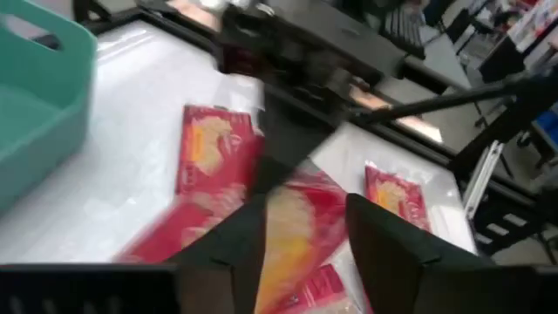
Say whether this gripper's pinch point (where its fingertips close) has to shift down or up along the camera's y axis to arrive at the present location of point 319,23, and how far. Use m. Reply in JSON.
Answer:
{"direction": "up", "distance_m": 0.081}

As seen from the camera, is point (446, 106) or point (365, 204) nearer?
point (365, 204)

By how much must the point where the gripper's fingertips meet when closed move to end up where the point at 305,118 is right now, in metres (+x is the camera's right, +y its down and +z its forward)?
(0.006, -0.047, 0.079)

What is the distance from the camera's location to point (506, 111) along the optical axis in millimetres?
494

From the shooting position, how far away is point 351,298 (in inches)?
12.05

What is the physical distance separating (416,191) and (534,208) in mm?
332

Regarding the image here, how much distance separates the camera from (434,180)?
54.5 cm

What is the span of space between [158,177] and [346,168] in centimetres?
29.1

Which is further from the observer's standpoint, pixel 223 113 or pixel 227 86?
pixel 227 86

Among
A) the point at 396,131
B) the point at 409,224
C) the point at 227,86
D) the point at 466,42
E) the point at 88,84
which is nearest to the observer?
the point at 409,224

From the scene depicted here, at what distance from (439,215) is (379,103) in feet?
0.971

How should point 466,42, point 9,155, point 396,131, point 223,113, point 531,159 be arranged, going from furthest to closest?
1. point 466,42
2. point 531,159
3. point 396,131
4. point 223,113
5. point 9,155

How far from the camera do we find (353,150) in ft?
1.701

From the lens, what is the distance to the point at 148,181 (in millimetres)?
330

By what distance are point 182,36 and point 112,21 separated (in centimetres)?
12.2

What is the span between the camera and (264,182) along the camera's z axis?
189 millimetres

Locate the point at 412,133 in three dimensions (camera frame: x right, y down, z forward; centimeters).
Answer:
(28.7, -5.7, 61.5)

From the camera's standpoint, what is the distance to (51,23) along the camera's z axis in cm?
28.4

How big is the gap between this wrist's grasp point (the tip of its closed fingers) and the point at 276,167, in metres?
0.082

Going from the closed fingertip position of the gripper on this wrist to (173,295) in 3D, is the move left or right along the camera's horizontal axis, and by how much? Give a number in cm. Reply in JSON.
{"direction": "left", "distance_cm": 2.4}

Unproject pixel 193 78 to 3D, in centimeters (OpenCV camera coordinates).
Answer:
(-15.4, -14.1, 49.1)

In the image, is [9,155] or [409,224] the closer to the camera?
[409,224]

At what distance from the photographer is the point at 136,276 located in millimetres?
34

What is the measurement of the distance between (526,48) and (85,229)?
4.729 metres

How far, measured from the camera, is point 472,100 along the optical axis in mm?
497

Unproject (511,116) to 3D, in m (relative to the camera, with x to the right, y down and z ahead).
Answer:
(0.405, -0.076, 0.492)

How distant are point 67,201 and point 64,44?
16.3 centimetres
